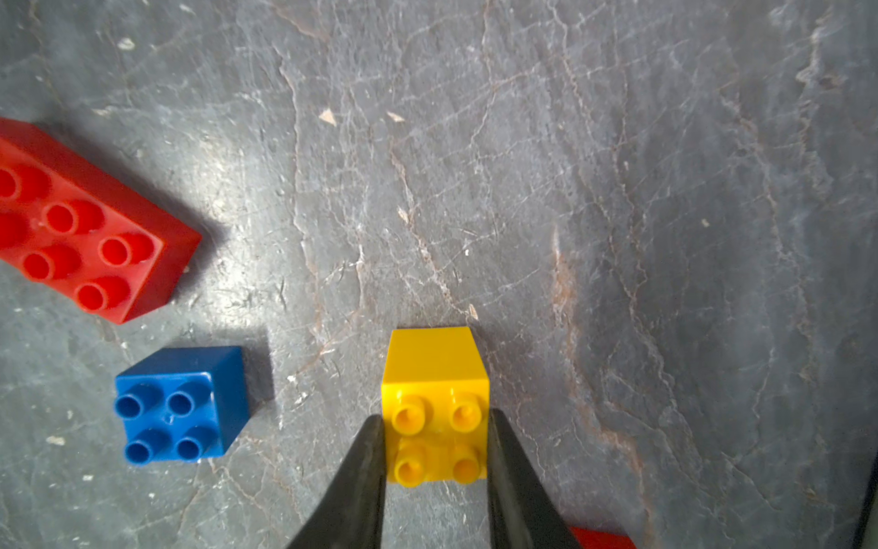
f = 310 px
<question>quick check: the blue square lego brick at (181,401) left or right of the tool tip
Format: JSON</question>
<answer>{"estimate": "left"}</answer>
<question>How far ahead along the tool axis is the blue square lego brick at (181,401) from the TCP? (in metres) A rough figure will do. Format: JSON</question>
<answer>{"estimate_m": 0.01}</answer>
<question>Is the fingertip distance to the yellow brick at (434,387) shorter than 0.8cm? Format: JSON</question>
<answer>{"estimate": false}</answer>
